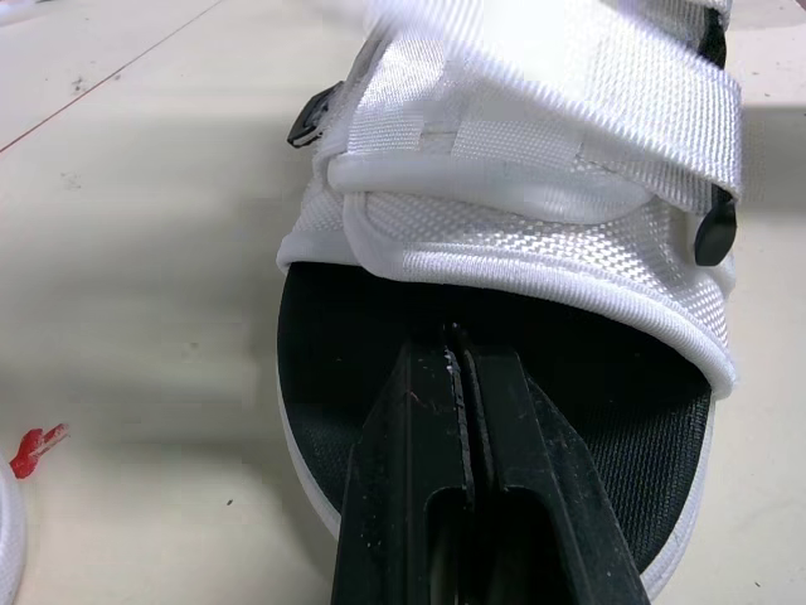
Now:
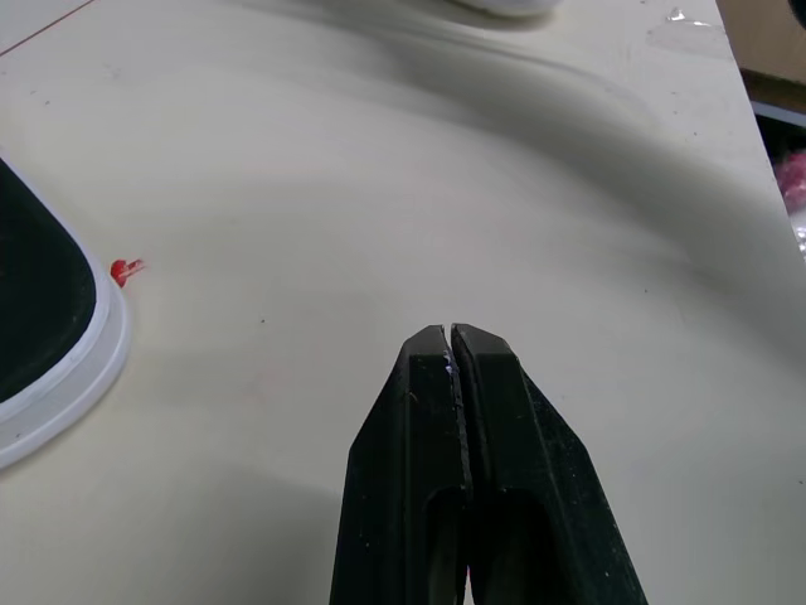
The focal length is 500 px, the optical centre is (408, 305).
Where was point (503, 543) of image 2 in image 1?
on the gripper
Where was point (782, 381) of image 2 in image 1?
out of view
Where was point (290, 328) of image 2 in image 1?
[251, 482]
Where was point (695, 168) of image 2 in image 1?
out of view
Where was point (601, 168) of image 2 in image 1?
hidden
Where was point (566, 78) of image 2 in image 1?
hidden
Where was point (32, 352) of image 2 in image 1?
out of view
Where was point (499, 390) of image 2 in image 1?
on the gripper
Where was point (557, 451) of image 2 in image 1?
on the gripper
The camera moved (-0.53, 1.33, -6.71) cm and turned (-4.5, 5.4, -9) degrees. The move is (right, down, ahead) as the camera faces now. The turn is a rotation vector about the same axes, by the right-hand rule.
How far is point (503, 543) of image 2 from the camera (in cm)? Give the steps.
Match in image 1: it moves with the camera, so can't triangulate
Depth ≈ 6.1 cm
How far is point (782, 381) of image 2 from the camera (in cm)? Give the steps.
Match in image 1: out of view, so can't triangulate
Depth ≈ 18.0 cm
